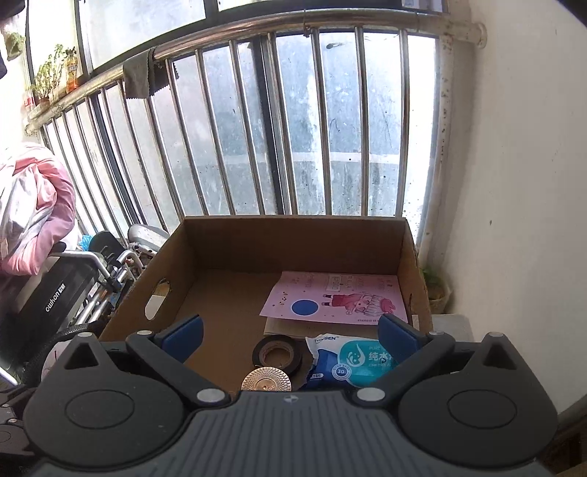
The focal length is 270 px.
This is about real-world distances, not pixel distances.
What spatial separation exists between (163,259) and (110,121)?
3.118ft

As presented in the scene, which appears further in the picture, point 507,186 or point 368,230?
point 507,186

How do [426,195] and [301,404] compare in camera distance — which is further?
[426,195]

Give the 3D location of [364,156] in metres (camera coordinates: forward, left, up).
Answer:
(0.843, -0.236, 0.314)

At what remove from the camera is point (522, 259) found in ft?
1.431

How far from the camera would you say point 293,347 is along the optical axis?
0.340 meters

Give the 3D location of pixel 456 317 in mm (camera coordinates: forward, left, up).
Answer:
(352, -248, -101)

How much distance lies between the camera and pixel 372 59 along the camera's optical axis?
65.7 cm

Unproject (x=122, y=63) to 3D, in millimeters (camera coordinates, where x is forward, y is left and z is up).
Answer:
(664, 619, 679)

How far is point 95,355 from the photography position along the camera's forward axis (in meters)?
0.062

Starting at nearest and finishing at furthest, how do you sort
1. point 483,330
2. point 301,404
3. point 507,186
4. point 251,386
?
point 301,404 → point 251,386 → point 507,186 → point 483,330

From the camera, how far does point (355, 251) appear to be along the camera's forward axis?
416 mm

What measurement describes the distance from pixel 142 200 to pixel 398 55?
119.9 centimetres

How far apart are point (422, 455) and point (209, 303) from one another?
1.428 ft

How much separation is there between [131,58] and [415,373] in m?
1.082

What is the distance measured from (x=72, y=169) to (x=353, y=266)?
1516mm

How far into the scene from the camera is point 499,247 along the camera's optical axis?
0.551 meters

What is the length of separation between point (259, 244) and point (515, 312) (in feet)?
1.893

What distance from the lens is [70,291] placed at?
0.526 meters

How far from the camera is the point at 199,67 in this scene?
28.16 inches

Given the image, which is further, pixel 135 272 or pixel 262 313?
pixel 135 272

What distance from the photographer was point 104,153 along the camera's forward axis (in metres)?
0.988

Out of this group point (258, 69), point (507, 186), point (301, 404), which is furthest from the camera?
point (258, 69)
